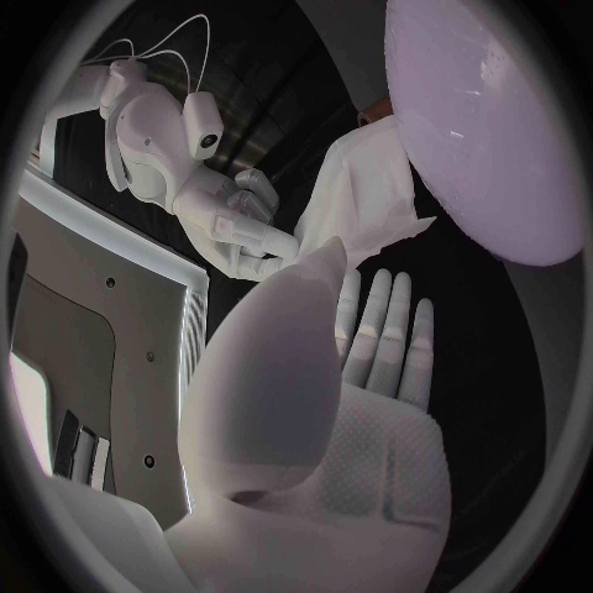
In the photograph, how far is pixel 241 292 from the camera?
1.064 m

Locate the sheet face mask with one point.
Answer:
[365, 199]
